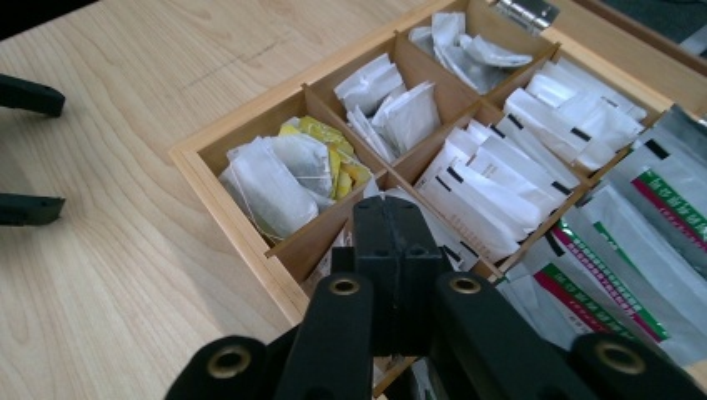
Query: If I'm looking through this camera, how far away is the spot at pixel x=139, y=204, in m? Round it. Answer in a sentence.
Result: Along the camera's viewing axis, the spot at pixel x=139, y=204 is 0.25m out.
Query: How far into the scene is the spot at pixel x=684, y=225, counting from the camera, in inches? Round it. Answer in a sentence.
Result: From the lens, the spot at pixel x=684, y=225 is about 6in away.
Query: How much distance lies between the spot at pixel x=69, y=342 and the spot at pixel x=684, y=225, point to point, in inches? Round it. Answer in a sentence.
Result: The actual distance between the spot at pixel x=69, y=342 and the spot at pixel x=684, y=225 is close to 13in.
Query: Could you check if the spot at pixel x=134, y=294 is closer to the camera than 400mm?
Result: Yes
